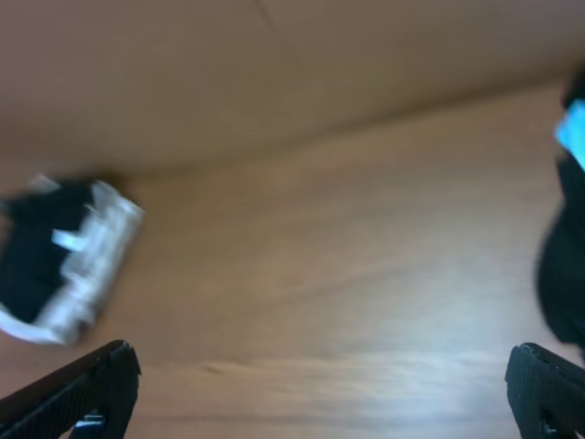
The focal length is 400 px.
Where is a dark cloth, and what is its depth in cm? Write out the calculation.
Location: (23, 282)
Edge pixels: (10, 313), (54, 190)
Size in the image = sqrt((54 - 10)^2 + (313 - 190)^2) = 131 px
True size ≈ 22.8 cm
Distance = focal length * true size / size in the image = 400 * 22.8 / 131 = 69.6 cm
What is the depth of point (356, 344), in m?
0.545
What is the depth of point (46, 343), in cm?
74.7
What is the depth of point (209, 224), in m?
0.720
